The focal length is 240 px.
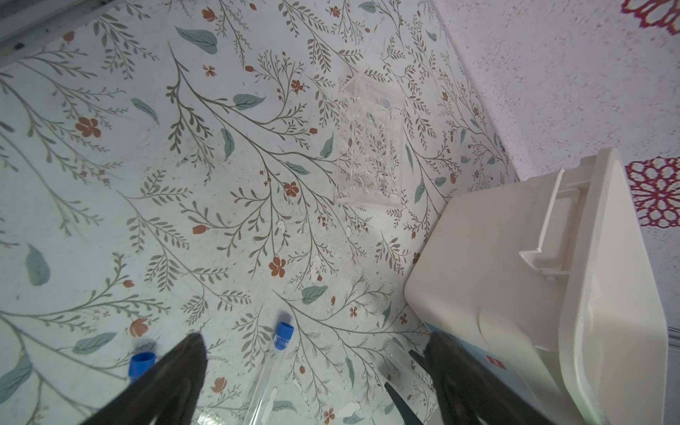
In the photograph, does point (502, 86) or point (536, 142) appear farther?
point (536, 142)

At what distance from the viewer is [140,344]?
182 mm

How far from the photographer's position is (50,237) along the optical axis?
16.1cm

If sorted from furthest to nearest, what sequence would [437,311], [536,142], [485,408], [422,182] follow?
[536,142] > [422,182] > [437,311] > [485,408]

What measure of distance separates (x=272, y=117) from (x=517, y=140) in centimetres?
54.2

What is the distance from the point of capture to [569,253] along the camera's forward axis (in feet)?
0.638

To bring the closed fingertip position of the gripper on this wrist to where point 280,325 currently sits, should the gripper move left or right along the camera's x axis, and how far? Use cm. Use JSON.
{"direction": "left", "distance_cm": 3.7}

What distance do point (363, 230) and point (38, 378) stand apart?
286mm

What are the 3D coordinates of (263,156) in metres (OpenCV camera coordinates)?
(-0.056, -0.050, 0.237)

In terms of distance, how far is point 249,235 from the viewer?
0.226 meters

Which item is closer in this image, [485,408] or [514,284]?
[485,408]

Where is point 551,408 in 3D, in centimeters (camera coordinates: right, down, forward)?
(21.9, 17.4, 22.5)

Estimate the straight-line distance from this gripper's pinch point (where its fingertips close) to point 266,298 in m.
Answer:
0.148

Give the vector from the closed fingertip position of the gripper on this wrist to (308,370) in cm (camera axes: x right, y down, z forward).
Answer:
(-1.1, 10.6, 15.4)

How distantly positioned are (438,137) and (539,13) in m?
0.226

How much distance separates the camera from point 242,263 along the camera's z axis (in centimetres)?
22.1

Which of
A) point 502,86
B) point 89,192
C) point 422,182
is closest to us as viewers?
point 89,192

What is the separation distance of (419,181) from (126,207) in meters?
0.342

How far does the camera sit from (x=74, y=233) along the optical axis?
0.167m

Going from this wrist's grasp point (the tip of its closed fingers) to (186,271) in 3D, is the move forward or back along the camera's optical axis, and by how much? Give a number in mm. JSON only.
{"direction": "forward", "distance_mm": 105}

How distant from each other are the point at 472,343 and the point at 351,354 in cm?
12.8

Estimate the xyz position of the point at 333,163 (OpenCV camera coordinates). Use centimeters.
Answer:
(1.5, -5.1, 27.8)

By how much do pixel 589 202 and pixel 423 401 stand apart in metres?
0.298

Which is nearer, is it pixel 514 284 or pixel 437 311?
pixel 514 284

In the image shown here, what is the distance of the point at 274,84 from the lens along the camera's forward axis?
24.7 centimetres

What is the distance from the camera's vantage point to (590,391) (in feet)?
0.528

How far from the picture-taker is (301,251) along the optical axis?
251 millimetres
